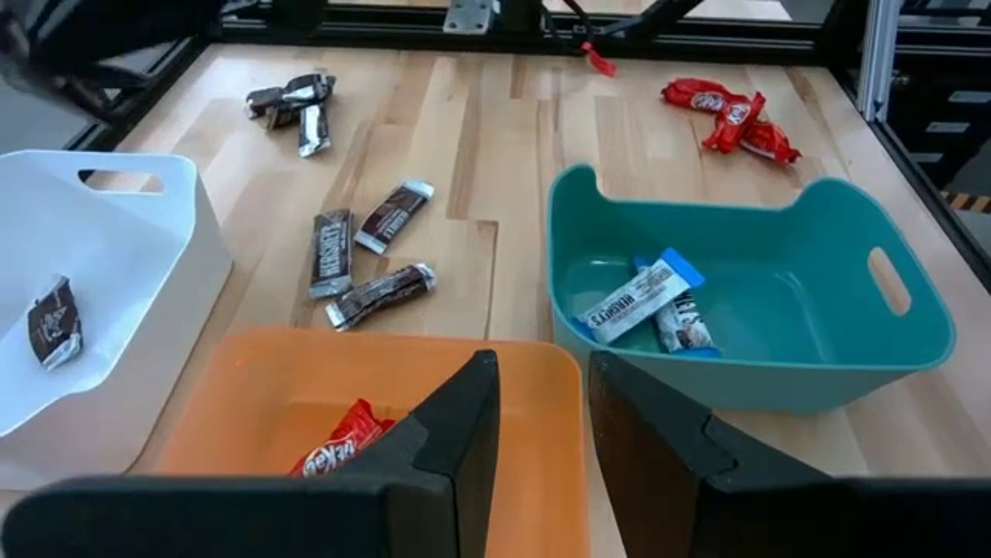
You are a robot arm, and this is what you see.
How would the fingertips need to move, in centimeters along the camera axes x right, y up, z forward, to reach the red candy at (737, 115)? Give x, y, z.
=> (20.8, 17.3, 34.8)
